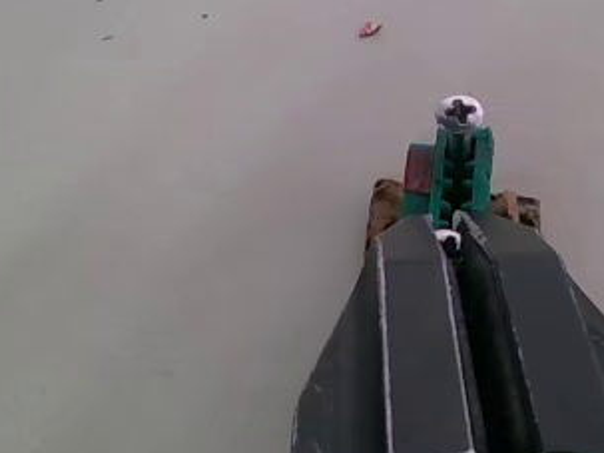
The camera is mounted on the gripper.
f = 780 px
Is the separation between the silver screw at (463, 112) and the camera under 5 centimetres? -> No.
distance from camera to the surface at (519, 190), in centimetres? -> 12.1 centimetres.
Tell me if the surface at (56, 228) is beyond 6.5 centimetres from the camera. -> Yes.
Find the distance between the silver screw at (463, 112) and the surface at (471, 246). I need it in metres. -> 0.035 metres.
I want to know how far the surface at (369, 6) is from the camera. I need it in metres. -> 0.147 metres.
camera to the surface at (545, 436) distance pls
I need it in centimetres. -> 5.8 centimetres.
